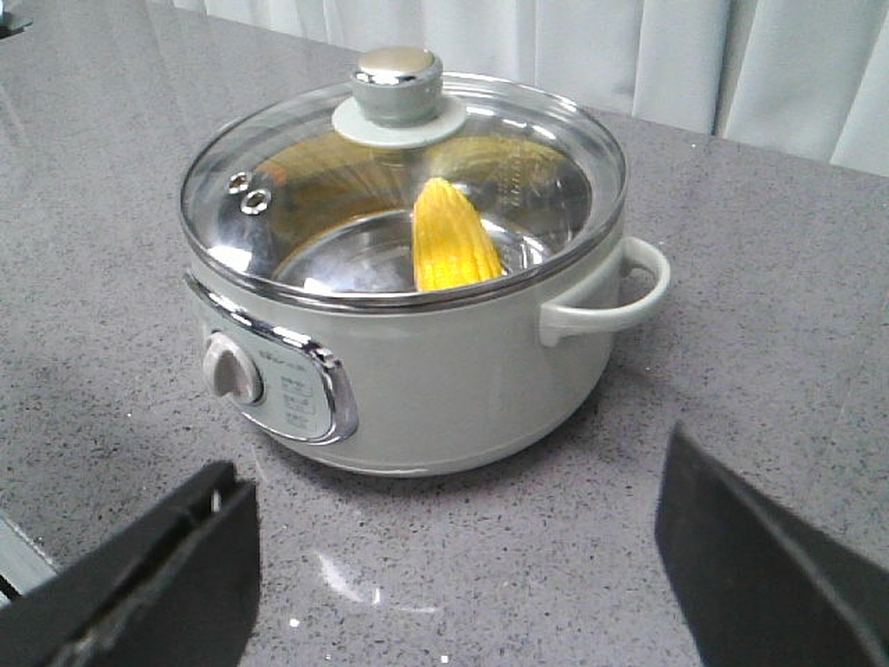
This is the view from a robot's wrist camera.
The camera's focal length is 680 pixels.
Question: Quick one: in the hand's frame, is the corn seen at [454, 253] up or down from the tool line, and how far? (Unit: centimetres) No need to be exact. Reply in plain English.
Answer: The TCP, moving up or down in gripper coordinates to center on the corn seen at [454, 253], needs to go 3 cm down.

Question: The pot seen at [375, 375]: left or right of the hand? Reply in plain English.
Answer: For alignment with the pot seen at [375, 375], the direction of travel is left.

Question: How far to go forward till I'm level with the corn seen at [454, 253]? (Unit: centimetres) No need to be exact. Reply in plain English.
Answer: The along-axis distance from the fingertips to the corn seen at [454, 253] works out to 28 cm.

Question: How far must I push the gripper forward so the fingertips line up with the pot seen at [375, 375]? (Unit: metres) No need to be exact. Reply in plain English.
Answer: Ignoring sideways offset, the pot seen at [375, 375] is ahead of the fingertips along the tool axis by 0.18 m.

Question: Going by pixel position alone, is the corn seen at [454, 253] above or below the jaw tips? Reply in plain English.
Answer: In the photo, the corn seen at [454, 253] is above the jaw tips.

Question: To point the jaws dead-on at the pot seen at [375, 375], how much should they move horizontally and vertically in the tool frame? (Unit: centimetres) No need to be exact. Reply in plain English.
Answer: To center the pot seen at [375, 375] on the tool axis, the gripper moves 3 cm left and 6 cm down.

